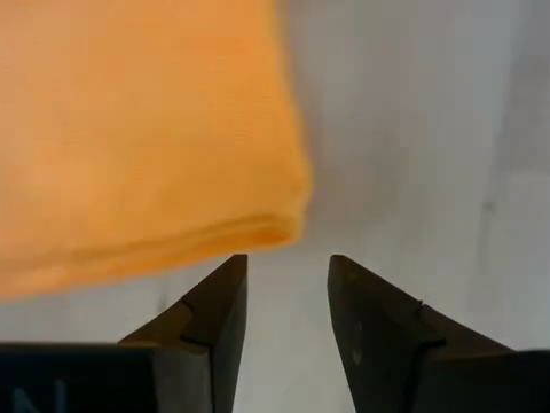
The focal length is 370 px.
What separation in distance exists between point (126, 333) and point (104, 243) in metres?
0.046

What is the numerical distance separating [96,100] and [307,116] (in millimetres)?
88

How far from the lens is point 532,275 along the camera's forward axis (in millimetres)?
161

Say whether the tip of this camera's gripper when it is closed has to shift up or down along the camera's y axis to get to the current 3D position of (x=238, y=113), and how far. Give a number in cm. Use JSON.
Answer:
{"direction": "up", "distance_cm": 5.8}

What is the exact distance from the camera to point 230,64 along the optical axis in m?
0.147

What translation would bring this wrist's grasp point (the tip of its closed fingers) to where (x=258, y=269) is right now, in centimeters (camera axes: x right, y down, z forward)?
(-1.2, 0.8, 5.6)

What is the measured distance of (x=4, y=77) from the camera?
152 millimetres

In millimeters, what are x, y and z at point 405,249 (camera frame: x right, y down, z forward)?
(55, 18, 160)

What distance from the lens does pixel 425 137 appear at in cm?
15.1

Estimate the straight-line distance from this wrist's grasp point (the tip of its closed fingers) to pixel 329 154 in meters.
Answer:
0.063

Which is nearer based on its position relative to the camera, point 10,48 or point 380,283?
point 380,283

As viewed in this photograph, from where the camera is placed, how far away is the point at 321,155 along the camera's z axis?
6.05 inches

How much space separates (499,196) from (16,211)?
0.693 ft

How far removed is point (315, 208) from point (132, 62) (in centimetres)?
9.6

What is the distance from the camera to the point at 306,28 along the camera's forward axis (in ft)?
0.472

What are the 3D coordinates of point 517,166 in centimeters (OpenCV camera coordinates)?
(9.6, -1.6, 15.2)

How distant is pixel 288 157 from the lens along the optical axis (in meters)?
0.154

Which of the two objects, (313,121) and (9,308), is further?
(9,308)

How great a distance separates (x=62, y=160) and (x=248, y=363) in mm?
126

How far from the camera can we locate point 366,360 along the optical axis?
8.5 centimetres

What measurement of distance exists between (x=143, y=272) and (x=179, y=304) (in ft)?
0.346

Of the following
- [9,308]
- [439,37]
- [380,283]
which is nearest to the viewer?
[380,283]

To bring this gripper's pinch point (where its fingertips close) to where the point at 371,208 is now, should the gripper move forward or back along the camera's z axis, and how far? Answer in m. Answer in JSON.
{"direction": "forward", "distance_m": 0.048}

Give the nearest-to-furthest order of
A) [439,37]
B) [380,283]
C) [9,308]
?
[380,283]
[439,37]
[9,308]

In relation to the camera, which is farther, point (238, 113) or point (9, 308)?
point (9, 308)

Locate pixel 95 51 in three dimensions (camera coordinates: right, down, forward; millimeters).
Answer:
(-74, -64, 148)

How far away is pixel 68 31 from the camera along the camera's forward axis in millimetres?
147
